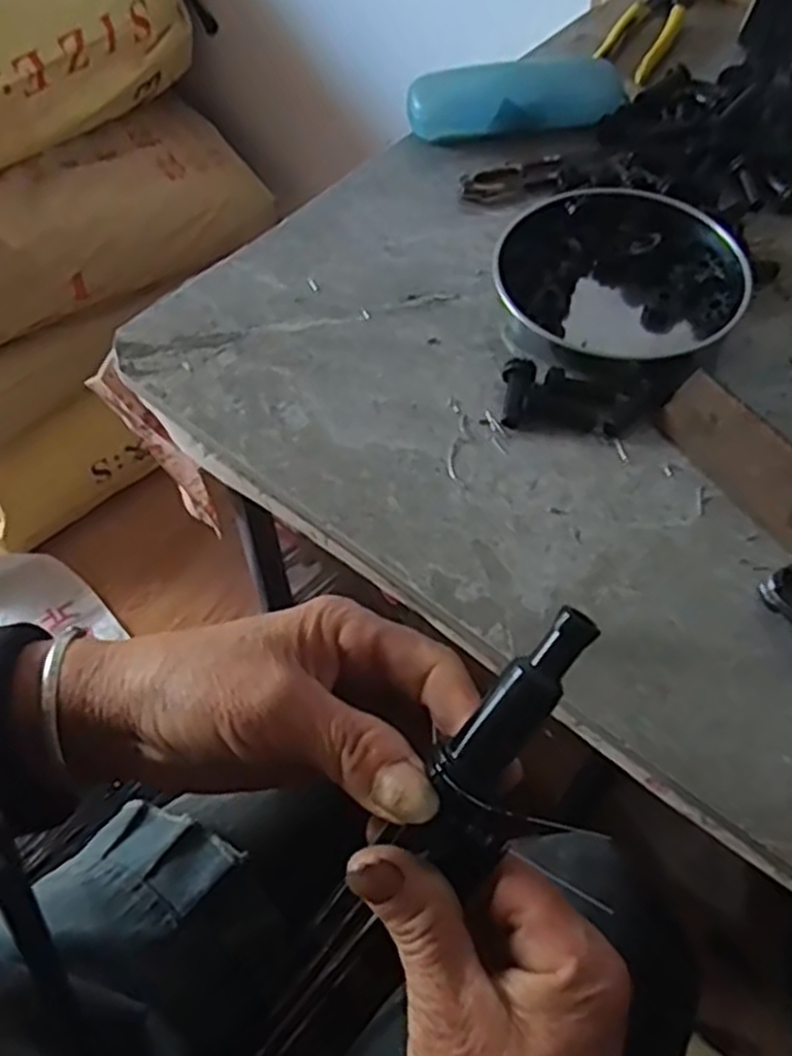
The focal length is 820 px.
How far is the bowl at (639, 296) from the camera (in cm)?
47.4
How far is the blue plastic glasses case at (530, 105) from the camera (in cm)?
57.6
